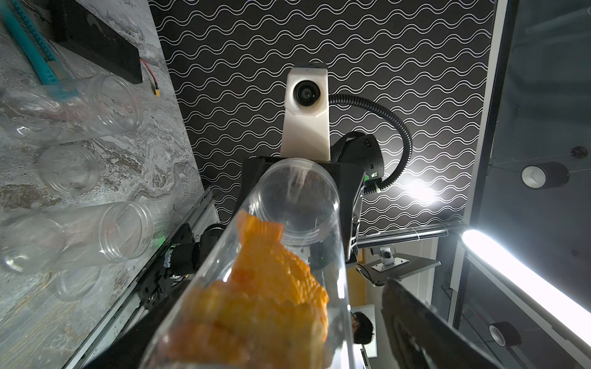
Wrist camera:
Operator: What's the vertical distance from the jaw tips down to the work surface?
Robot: 307 mm
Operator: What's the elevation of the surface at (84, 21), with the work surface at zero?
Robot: 29 mm
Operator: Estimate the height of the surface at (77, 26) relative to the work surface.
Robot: 28 mm
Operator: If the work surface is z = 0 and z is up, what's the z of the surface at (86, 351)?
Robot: 0 mm
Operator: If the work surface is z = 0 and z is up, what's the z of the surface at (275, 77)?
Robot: 296 mm
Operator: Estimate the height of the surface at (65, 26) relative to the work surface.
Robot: 25 mm
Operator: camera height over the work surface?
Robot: 317 mm
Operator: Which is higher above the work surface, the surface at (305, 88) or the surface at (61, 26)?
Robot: the surface at (305, 88)
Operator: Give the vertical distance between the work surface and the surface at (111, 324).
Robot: 0 mm
